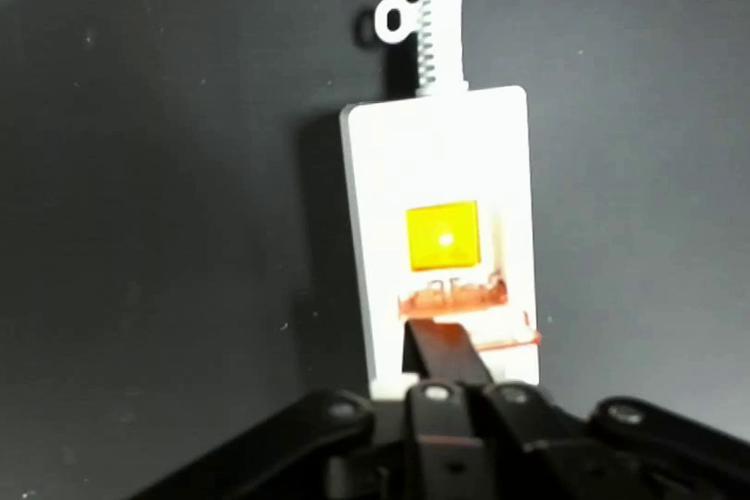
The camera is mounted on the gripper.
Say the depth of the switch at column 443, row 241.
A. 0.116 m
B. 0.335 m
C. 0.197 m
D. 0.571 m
C
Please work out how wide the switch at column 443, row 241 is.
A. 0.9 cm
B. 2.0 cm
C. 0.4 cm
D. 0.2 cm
B
